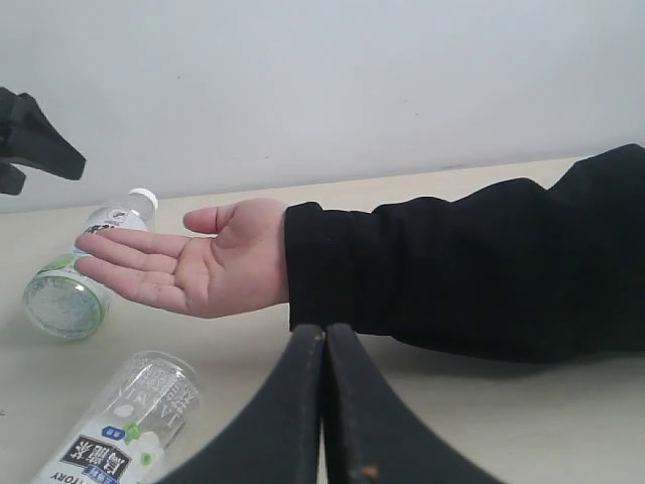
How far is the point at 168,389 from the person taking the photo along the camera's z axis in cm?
30.5

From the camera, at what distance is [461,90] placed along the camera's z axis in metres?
0.623

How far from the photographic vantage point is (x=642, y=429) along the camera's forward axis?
0.304 metres

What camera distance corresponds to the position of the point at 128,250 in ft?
1.092

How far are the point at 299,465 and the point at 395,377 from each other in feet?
1.029

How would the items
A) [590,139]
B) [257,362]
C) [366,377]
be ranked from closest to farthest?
[366,377]
[257,362]
[590,139]

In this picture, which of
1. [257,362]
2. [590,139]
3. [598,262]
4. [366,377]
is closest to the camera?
[366,377]

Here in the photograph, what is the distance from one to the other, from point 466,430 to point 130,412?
20.5cm

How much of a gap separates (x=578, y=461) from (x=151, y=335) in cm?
33.5

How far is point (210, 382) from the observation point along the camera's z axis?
381 millimetres

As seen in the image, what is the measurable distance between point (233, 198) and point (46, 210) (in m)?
0.268

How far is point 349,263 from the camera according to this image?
0.291 metres

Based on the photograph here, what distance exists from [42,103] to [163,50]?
6.97 inches

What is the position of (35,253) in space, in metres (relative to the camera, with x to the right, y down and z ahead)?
(-0.339, 0.037, 0.596)

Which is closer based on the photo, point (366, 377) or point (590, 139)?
point (366, 377)

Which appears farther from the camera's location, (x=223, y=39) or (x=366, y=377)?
(x=223, y=39)

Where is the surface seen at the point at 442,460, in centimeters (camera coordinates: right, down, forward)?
(1.6, 3.1, 6.6)

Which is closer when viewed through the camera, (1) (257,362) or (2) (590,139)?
(1) (257,362)

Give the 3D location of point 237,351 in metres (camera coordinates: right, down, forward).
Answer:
(-0.068, 0.105, 0.406)

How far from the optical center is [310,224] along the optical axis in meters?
0.301

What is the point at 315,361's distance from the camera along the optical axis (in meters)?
0.096

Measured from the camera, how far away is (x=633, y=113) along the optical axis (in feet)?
2.100

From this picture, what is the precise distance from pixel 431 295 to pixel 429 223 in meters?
0.043
